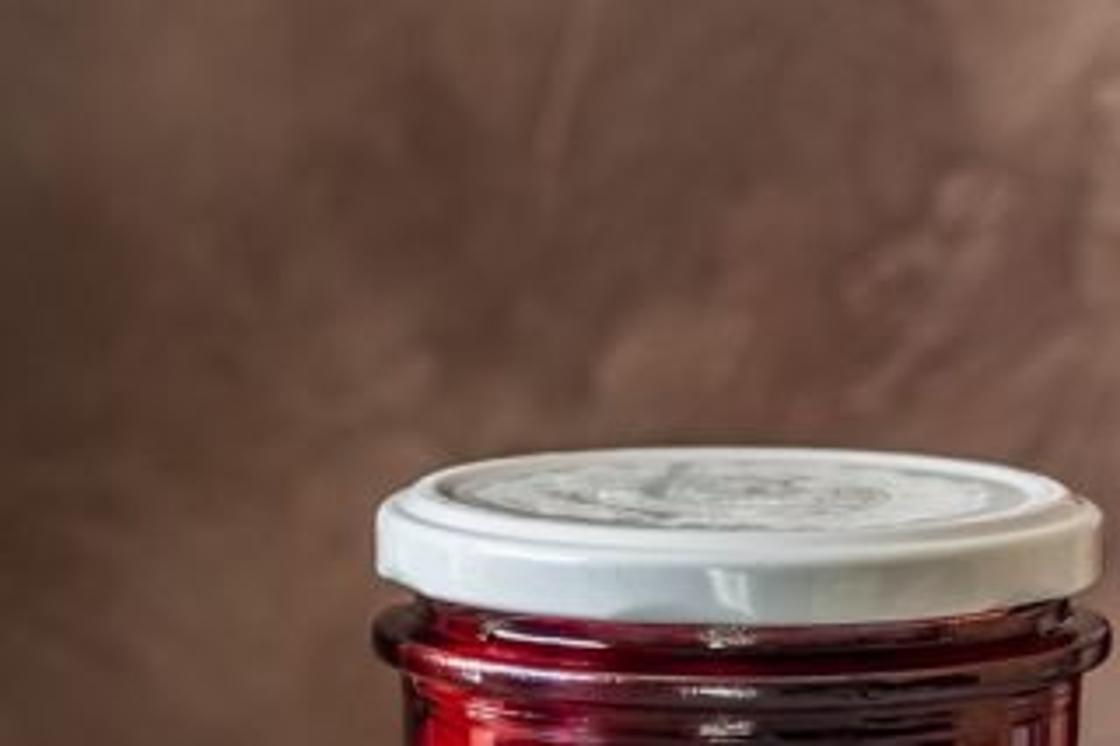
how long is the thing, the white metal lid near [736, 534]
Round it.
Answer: It comes to about 8 cm.
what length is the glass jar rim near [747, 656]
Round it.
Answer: My estimate is 8 cm.
